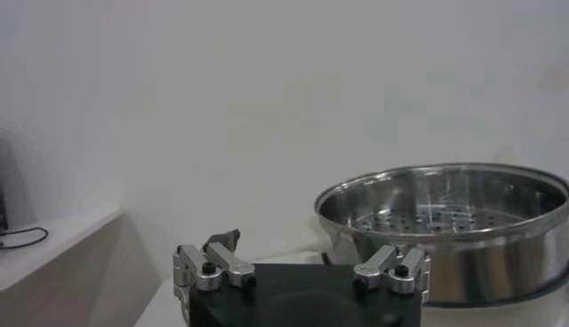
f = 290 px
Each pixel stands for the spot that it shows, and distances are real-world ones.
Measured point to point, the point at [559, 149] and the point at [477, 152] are 22.2 cm apart.
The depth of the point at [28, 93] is 68.4 cm.
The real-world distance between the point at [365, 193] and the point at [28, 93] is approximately 79.5 cm.
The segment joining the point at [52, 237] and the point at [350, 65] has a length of 73.3 cm.
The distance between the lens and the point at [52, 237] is 55.7 cm.
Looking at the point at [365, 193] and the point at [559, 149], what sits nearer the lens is the point at [365, 193].
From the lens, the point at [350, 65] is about 71.3 cm away.
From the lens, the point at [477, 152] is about 75.6 cm away.
